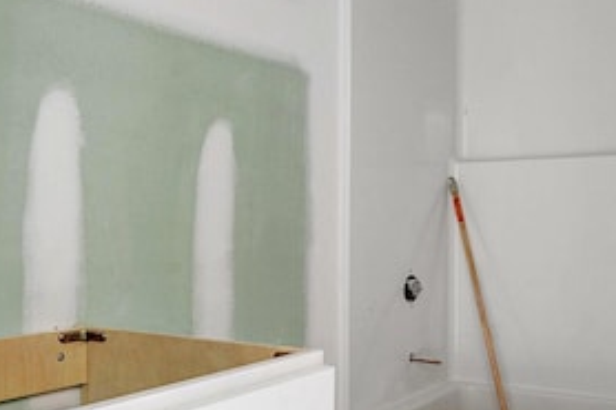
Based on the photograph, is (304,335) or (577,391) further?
(577,391)

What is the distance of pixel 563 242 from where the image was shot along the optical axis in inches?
83.4

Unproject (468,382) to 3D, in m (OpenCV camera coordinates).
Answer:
(0.60, 0.66, 2.24)

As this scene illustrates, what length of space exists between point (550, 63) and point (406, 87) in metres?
0.57

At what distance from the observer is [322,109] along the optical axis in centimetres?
181

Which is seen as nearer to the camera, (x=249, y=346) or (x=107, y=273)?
(x=249, y=346)

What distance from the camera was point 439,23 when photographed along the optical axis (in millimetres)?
2328

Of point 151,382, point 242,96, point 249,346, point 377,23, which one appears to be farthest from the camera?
point 377,23

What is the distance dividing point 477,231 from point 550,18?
83cm

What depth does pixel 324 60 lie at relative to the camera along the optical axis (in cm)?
182

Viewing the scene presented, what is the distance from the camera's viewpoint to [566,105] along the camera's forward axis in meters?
2.18

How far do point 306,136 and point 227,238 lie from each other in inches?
15.4

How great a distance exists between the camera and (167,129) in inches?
55.8

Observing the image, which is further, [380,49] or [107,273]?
[380,49]

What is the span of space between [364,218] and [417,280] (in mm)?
379

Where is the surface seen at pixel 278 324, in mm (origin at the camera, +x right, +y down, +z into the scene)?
(-64, 309, 1649)

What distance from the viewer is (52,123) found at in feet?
4.04

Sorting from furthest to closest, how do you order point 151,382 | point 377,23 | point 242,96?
1. point 377,23
2. point 242,96
3. point 151,382

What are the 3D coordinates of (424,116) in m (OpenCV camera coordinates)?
(0.43, -0.32, 2.23)

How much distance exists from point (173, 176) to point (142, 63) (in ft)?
0.77

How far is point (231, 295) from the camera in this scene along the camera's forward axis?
60.4 inches

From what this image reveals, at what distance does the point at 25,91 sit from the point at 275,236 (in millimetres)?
663

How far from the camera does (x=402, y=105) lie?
2119mm
